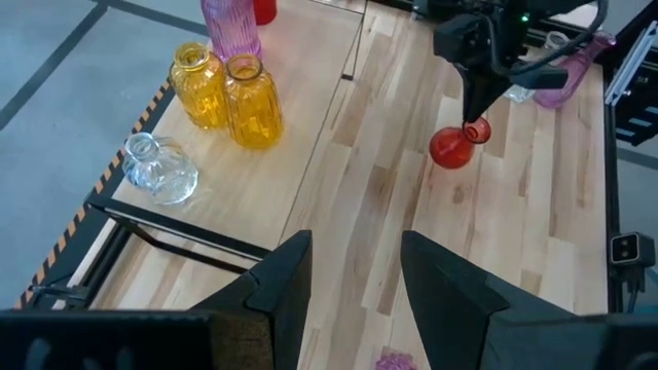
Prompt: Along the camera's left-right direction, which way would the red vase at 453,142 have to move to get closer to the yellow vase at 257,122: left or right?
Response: left

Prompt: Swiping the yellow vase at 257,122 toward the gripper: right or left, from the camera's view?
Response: right

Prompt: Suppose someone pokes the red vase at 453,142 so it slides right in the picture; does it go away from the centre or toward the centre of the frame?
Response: away from the centre

